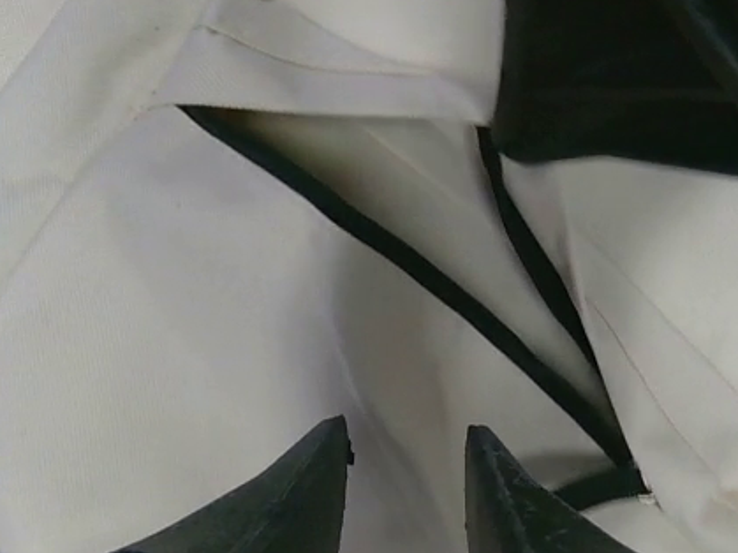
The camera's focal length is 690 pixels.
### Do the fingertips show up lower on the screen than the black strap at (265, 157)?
yes

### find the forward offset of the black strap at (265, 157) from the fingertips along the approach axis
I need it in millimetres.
63 millimeters

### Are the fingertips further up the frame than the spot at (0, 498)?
yes

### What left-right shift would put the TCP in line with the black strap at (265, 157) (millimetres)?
left: 36 millimeters

